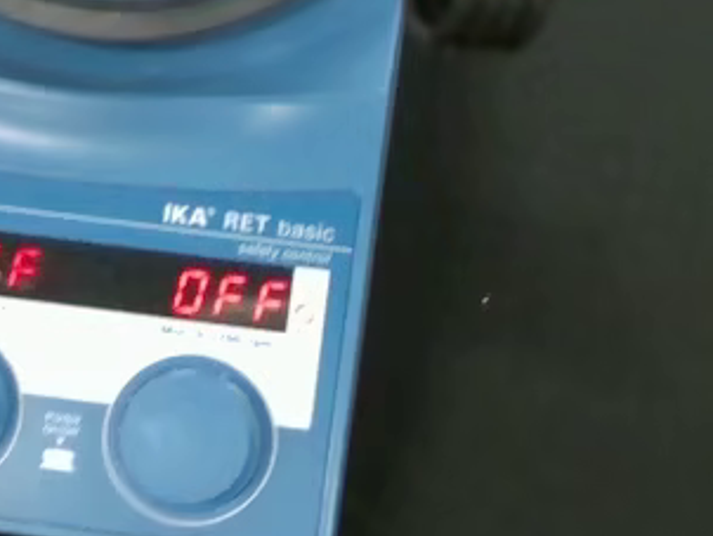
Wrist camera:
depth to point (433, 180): 16.8 in.
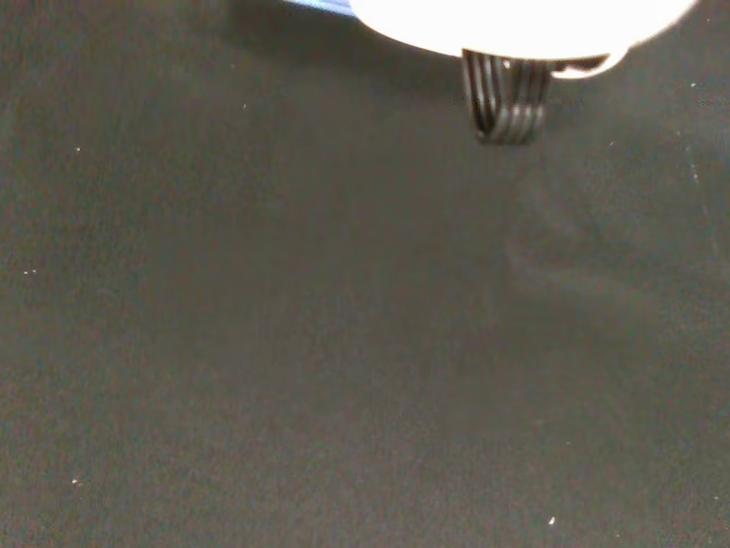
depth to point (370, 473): 12.0 in.
